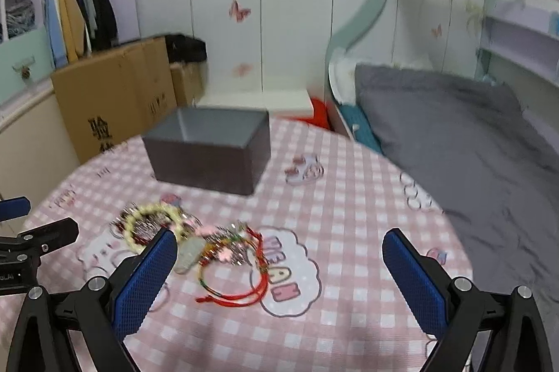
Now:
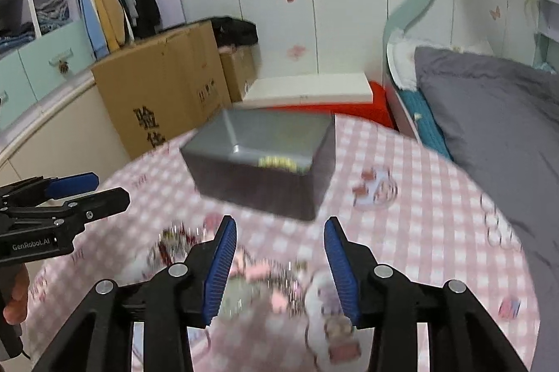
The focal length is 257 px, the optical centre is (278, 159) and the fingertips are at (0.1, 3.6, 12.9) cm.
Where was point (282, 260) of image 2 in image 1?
[226, 224]
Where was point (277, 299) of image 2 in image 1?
[223, 253]
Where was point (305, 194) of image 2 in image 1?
[245, 176]
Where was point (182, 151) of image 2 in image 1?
[145, 139]
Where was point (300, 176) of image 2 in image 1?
[240, 162]
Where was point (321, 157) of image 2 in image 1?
[258, 148]
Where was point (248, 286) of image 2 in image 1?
[199, 244]
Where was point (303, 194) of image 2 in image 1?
[243, 176]
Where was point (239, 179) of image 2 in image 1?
[189, 167]
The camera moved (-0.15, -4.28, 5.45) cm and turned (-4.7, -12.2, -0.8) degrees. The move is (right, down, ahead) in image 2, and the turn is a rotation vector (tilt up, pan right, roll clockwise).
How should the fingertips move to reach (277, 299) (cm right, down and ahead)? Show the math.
In image 1: (223, 253)
Lens distortion: too large to triangulate
Estimated depth ≈ 18.2 cm
Right of the camera ≈ -0.1 cm
Down from the camera ≈ 11.1 cm
From the fingertips = (right, down, depth) − fingertips = (-0.1, 11.1, 18.2) − (0.1, 3.6, 12.9) = (-0.2, 7.5, 5.3) cm
Would closing now pinch that exact spot? no
